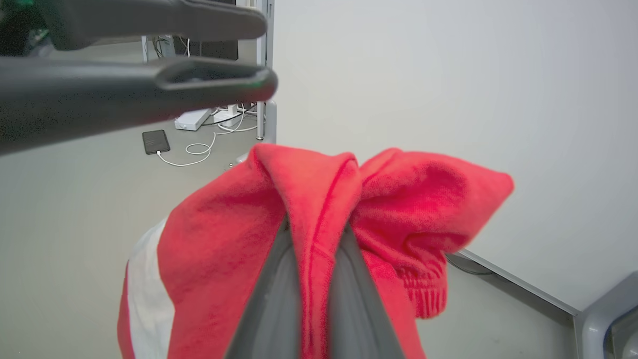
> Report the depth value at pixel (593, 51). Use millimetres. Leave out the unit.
367
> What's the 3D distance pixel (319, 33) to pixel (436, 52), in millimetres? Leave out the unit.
288
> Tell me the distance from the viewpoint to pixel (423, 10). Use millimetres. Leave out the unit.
482
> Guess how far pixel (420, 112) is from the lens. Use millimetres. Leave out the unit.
568
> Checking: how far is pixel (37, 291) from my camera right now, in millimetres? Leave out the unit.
507
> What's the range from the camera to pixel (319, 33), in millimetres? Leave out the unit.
635
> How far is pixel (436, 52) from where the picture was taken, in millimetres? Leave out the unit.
500
